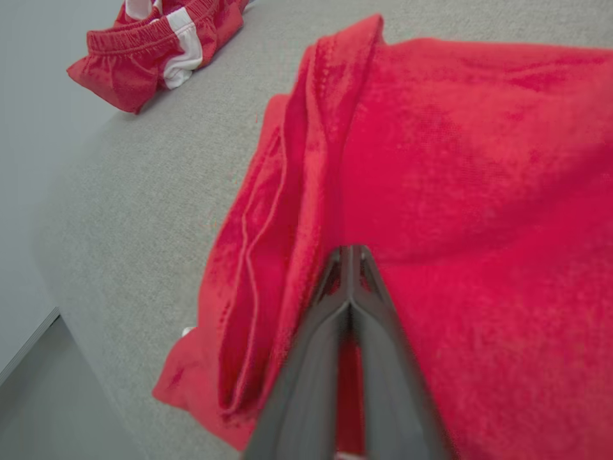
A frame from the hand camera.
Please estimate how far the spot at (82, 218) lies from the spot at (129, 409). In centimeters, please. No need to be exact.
18 centimeters

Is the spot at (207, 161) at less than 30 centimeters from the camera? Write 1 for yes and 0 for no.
1

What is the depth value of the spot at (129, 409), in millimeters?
167 millimeters

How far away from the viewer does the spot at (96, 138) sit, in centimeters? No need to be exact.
37 centimeters

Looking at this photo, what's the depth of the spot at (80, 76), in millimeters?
302 millimeters

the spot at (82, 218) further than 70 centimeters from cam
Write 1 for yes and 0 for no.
0

